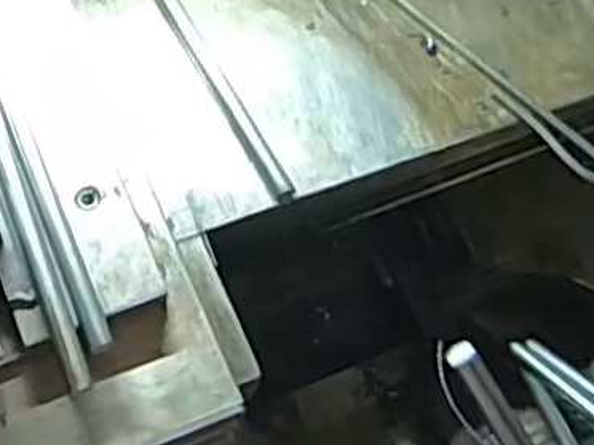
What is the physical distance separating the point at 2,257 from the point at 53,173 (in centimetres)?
6.4

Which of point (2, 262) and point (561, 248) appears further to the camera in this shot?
point (561, 248)

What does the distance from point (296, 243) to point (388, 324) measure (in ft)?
0.401

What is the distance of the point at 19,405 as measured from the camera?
1.814 feet

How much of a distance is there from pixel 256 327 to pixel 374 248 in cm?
14.5

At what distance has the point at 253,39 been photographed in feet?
2.470

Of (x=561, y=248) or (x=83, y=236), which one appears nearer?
(x=83, y=236)

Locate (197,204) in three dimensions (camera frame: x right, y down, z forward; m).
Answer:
(-0.075, -0.013, 0.686)

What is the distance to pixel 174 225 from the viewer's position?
2.217ft

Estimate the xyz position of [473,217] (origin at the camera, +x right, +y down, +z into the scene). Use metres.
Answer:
(0.182, -0.007, 1.041)

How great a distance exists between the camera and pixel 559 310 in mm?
898

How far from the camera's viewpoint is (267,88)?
738 millimetres

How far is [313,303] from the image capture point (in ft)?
3.169

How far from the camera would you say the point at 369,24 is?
30.80 inches

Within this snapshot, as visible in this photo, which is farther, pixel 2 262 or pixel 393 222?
pixel 393 222

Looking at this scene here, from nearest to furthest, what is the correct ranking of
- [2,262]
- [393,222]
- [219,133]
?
[2,262] → [219,133] → [393,222]

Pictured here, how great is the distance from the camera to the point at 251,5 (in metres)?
0.769

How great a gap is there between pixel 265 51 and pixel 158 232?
0.214 metres

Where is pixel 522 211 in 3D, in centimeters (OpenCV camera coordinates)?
(23.0, -1.4, 102.9)

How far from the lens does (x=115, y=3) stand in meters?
0.744

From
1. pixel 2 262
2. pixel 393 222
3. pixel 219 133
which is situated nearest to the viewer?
pixel 2 262

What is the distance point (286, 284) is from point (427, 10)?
1.054 feet

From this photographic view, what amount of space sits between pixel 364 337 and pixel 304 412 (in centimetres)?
10.7
